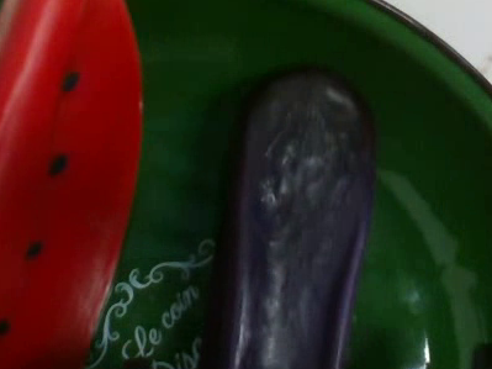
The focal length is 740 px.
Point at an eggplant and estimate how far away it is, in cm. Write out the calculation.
Location: (295, 275)
Edges: (215, 267), (356, 291)
Span in pixels = √((356 - 215)² + (291 - 267)²) = 143 px
Physical span ≈ 3.6 cm
Depth = focal length · physical span / span in pixels = 740 · 3.6 / 143 = 18.6 cm
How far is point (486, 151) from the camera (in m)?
0.202
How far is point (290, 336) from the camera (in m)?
0.184
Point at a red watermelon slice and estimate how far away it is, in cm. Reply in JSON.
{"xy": [3, 275], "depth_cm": 14.5}
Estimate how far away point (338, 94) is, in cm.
18.9
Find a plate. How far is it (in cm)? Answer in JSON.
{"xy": [434, 228], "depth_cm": 21.1}
